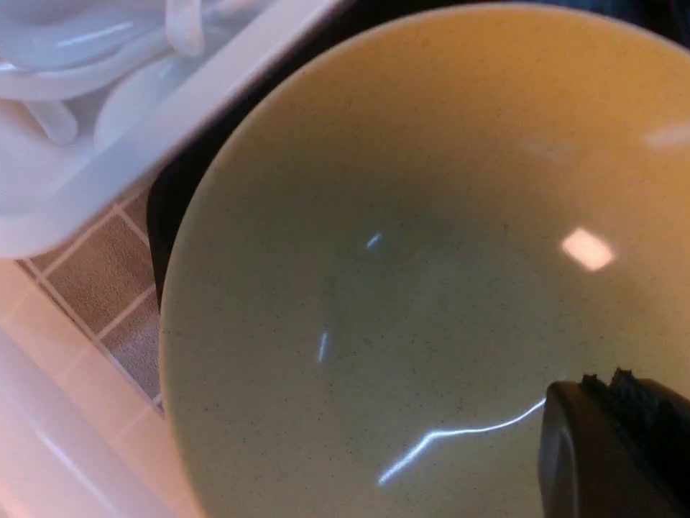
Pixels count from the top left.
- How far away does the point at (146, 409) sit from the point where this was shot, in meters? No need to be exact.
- About 0.29 meters from the camera.
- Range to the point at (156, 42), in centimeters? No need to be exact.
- 28 centimeters from the camera.
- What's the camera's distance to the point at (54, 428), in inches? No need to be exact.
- Approximately 12 inches.
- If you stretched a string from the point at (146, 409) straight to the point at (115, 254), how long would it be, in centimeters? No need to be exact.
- It's about 7 centimeters.
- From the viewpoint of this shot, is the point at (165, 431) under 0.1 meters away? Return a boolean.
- False
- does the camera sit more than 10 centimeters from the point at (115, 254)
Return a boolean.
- True
